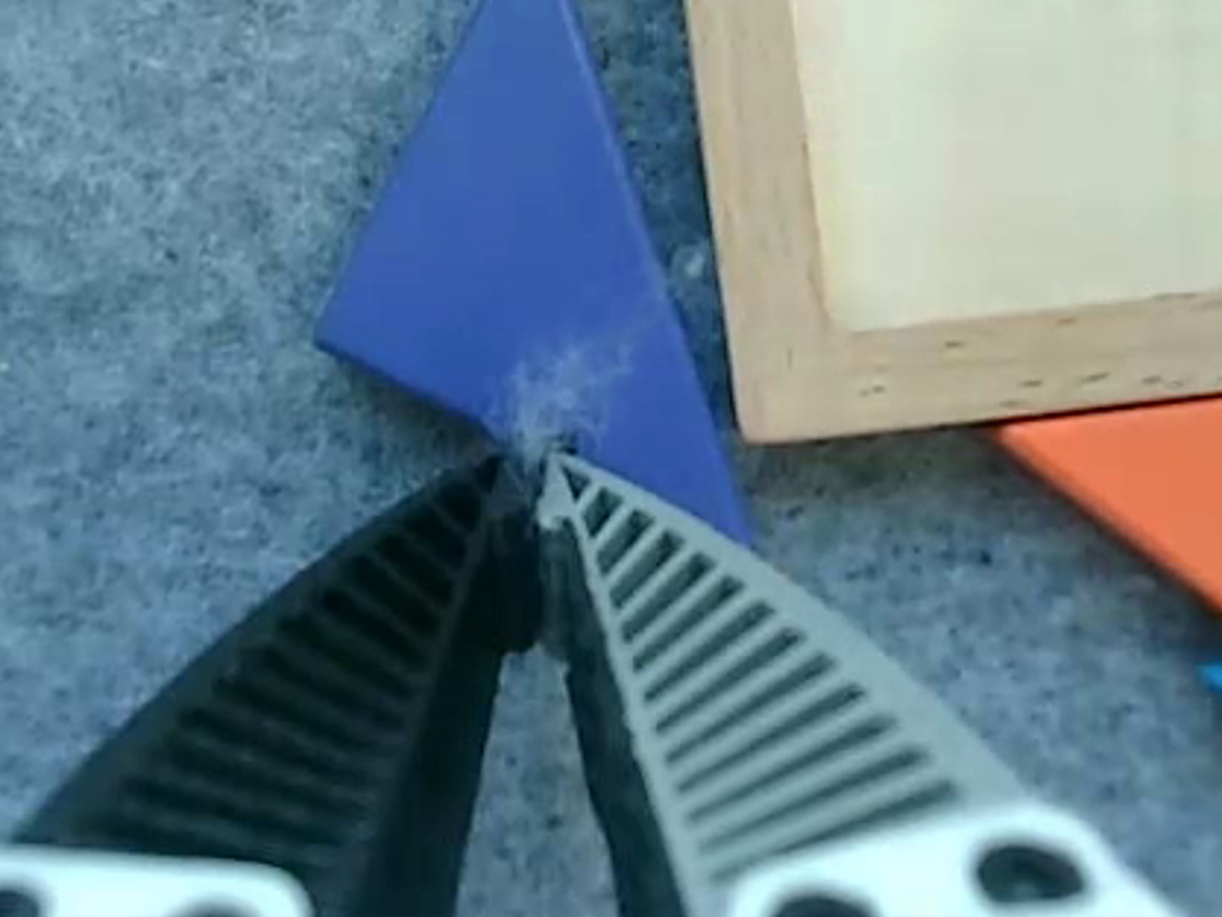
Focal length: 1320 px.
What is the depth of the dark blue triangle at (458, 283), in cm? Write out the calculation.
Physical span ≈ 3.2 cm
Edges: (318, 330), (647, 222)
Apparent span = √((647 - 318)² + (330 - 222)²) = 346 px
Distance from the camera = focal length × physical span / apparent span = 1320 × 3.2 / 346 = 12.2 cm
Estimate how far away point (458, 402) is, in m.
0.121
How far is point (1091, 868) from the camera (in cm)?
7.4
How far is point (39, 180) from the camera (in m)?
0.134
